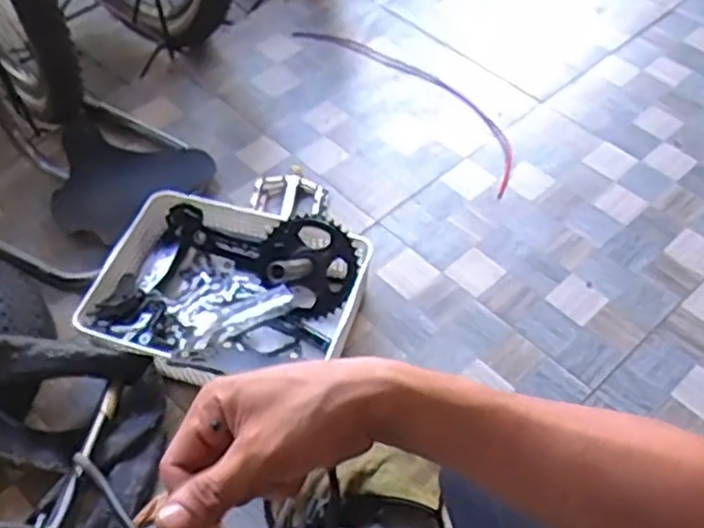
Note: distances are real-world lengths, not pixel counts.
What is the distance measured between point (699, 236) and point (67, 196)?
958 millimetres

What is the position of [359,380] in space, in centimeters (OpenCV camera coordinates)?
(0.4, 6.3, 40.5)

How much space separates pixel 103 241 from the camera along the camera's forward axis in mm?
1069

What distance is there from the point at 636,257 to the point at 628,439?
0.735m

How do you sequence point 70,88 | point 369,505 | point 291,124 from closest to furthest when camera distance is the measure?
point 369,505, point 70,88, point 291,124

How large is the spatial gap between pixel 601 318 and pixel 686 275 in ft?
0.496

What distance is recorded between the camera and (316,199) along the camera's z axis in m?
1.145

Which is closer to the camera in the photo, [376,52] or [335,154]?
[335,154]

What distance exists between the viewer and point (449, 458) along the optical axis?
42.2cm

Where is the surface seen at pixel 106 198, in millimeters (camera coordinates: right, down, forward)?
(-379, -100, 1167)

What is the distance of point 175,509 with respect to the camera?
1.209 feet

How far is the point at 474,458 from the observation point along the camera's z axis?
41.9 centimetres

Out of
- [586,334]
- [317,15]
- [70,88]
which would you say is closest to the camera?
[586,334]

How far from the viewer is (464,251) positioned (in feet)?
3.583

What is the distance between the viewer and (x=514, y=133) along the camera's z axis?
1.239 metres

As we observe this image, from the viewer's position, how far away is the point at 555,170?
120.0 cm

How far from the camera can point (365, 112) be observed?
129.7cm

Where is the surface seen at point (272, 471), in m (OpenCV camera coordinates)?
(-0.041, 0.108, 0.385)

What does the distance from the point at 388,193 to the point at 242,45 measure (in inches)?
17.86

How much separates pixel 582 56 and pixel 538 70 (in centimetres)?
10.0

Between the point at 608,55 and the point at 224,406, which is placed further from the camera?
the point at 608,55

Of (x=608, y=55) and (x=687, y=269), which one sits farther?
(x=608, y=55)
